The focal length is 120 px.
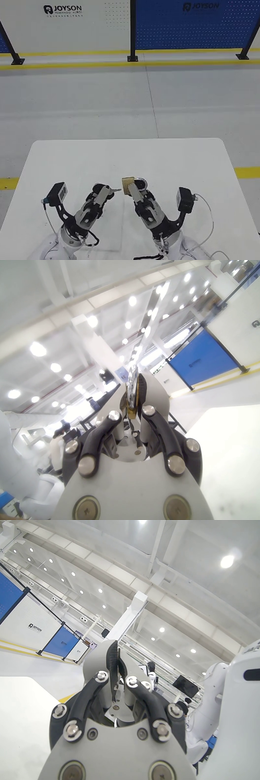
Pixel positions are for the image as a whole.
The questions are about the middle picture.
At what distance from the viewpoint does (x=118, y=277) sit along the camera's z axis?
3.396 meters

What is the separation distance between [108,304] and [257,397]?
12.831 ft

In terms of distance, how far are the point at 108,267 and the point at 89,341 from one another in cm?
212.0

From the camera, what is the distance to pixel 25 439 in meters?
4.189

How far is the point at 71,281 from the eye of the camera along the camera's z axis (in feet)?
9.114

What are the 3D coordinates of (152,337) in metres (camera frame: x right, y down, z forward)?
(1.142, -2.674, 5.868)

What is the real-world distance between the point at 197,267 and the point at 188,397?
5259 mm

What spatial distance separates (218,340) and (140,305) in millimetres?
3508

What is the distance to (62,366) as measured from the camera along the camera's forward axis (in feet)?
14.976

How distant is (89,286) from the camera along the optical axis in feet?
10.320

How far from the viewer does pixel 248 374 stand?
1.712 m

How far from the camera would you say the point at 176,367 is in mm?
3279

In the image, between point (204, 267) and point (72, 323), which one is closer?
point (72, 323)

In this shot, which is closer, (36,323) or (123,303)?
(36,323)

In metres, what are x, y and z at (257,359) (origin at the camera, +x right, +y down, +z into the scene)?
(2.018, -0.484, 1.646)

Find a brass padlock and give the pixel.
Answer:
[131,408]

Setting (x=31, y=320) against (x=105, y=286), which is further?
(x=105, y=286)

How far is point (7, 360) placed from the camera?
2783 mm
